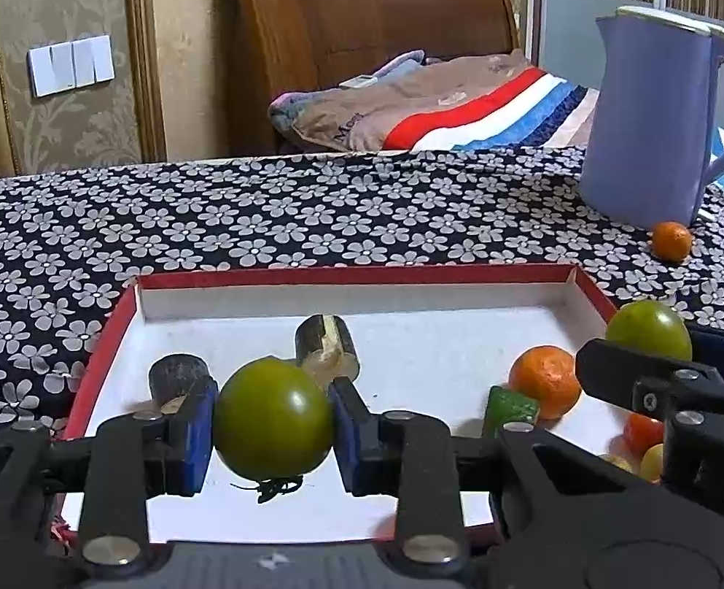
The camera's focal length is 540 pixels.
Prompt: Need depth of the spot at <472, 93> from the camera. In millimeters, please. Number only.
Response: 1475

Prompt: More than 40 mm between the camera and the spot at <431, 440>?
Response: Yep.

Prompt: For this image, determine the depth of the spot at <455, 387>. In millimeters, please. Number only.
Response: 324

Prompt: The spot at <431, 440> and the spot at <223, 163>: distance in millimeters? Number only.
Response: 600

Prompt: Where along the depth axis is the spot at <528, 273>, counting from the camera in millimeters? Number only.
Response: 385

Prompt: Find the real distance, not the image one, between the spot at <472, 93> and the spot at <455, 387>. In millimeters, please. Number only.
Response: 1336

